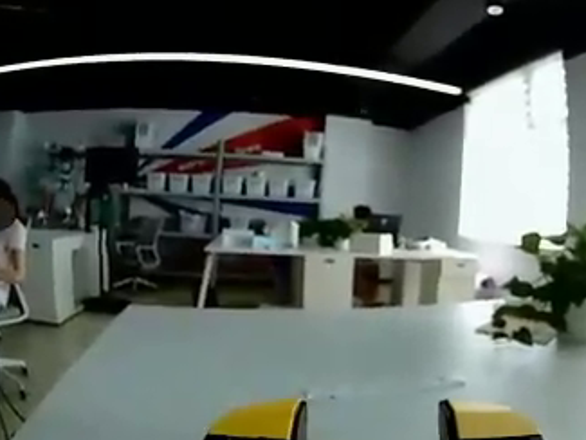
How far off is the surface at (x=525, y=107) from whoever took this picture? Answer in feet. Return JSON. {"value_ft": 10.6}
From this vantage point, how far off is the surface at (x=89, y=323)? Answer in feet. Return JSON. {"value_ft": 9.3}
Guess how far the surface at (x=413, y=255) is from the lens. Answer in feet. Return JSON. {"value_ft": 9.7}
